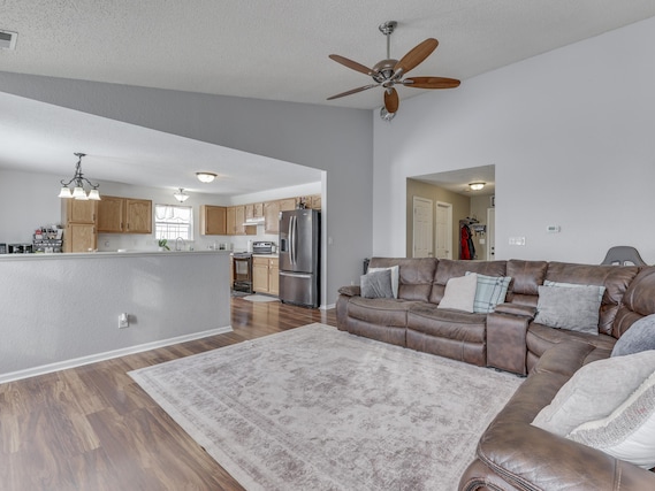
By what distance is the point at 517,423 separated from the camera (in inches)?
43.6

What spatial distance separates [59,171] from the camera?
5769 millimetres

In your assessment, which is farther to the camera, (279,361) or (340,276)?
(340,276)

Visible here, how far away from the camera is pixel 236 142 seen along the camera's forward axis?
4.42 metres

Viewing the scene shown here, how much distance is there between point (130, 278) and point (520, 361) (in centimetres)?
386

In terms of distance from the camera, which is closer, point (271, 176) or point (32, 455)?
point (32, 455)

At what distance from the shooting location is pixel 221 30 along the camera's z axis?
289 centimetres

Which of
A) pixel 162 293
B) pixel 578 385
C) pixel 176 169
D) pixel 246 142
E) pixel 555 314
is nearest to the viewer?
pixel 578 385

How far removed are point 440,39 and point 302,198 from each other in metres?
3.67

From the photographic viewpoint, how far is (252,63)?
3572mm

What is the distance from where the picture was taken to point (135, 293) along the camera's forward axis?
11.7 feet

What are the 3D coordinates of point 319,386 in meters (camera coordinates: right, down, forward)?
(-0.06, 1.14, 2.67)

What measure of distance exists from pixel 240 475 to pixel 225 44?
11.1 ft

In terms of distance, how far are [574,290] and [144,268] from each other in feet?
13.8

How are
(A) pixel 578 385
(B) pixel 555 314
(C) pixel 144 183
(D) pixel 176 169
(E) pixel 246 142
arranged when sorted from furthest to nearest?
(C) pixel 144 183
(D) pixel 176 169
(E) pixel 246 142
(B) pixel 555 314
(A) pixel 578 385

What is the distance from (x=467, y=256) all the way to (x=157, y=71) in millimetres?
6116

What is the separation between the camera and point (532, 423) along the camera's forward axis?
1.19 m

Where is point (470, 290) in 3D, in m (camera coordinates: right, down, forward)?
(1.54, 0.48, 3.57)

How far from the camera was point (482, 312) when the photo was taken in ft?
11.1

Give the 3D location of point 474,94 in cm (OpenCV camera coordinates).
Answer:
(226, -231, 508)

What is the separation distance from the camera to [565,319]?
2.77 meters

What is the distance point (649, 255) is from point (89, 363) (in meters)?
6.03
